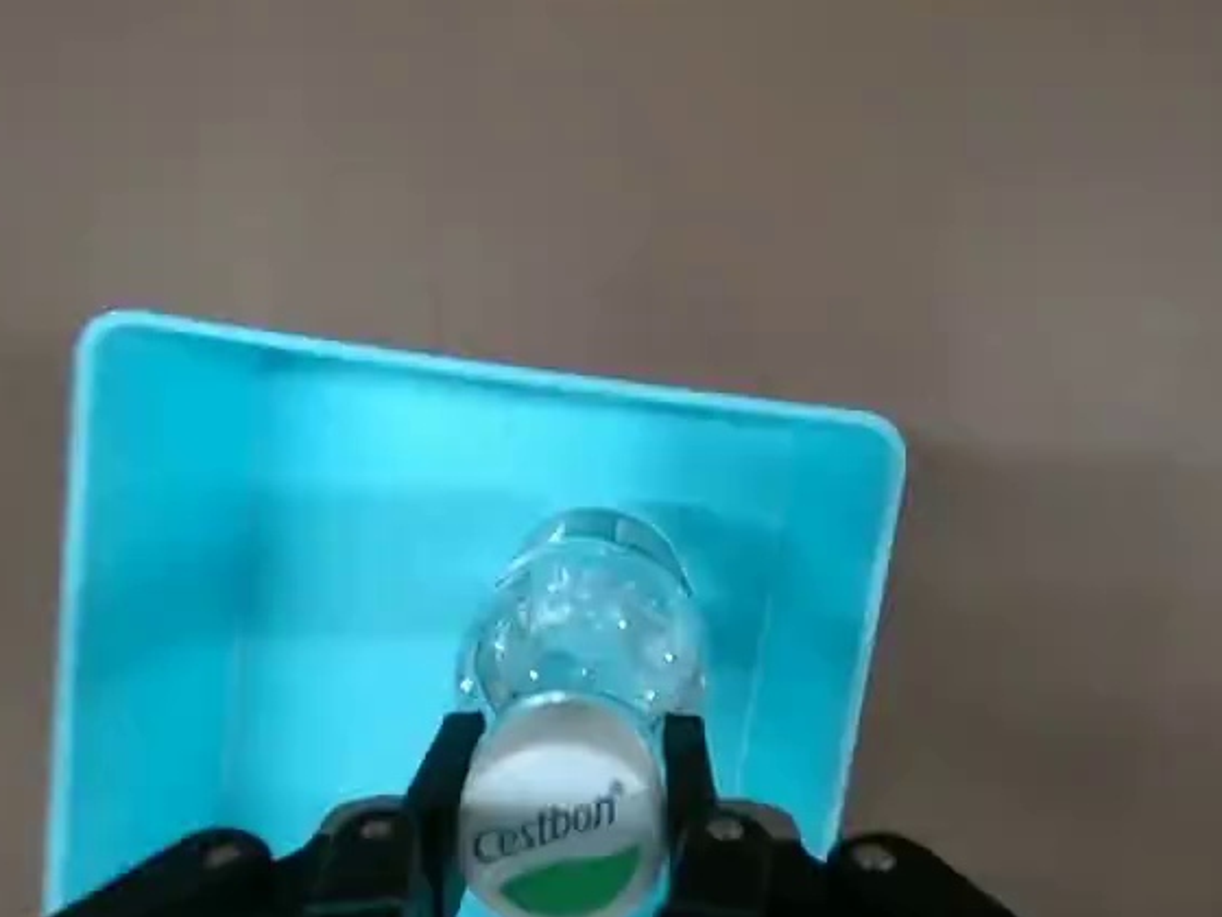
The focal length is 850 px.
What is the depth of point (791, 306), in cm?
34.1
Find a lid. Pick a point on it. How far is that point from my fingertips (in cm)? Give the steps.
Where the fingertips would meet: at (576, 758), depth ~ 15.6 cm
Lid: at (561, 843), depth ~ 12.3 cm
Ahead = object depth - fingertip depth = 12.3 - 15.6 = -3.3 cm
Right of the fingertips ~ 0.0 cm
Down from the fingertips ~ 0.2 cm
Total distance = sqrt(ahead**2 + right**2 + down**2) = sqrt((-3.3)**2 + 0.0**2 + 0.2**2) = 3.3 cm
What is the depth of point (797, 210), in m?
0.337
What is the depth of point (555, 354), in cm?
34.2
